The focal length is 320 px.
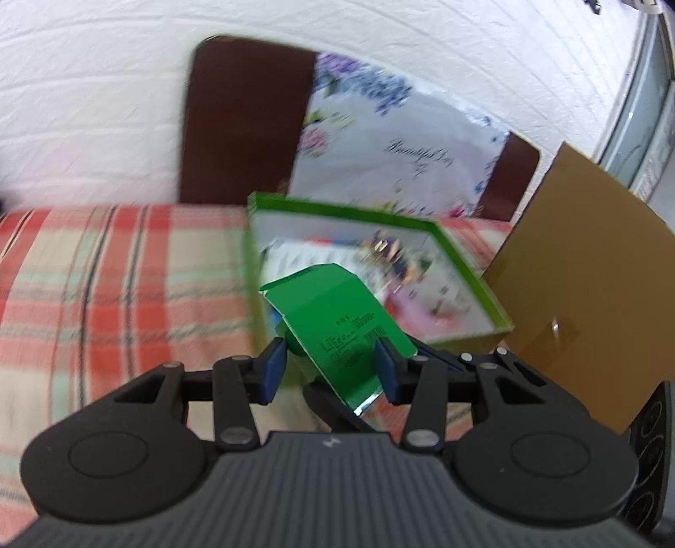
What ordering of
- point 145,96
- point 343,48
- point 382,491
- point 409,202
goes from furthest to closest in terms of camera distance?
1. point 409,202
2. point 343,48
3. point 145,96
4. point 382,491

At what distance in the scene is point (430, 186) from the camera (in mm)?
597

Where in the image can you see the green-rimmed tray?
(464,291)

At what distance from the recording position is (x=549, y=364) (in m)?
0.32

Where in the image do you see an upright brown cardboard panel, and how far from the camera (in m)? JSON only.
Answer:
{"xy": [591, 270], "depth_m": 0.268}

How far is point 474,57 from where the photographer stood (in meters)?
0.44

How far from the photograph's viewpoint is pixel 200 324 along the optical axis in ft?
0.92

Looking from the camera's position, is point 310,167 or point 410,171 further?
point 410,171

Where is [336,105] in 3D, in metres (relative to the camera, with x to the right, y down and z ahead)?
(0.012, -0.242, 0.411)

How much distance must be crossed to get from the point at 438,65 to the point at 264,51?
1.006 feet

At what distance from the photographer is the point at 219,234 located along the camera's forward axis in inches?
15.50

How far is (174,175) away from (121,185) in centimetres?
8.5

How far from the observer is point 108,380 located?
0.20m

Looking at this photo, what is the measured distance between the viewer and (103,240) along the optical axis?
0.32 meters

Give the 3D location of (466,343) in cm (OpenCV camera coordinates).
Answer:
(14.1, 7.4, 29.6)

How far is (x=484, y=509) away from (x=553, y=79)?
0.92m

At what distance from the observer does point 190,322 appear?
10.99 inches

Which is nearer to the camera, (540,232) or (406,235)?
(540,232)

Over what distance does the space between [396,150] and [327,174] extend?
131 mm
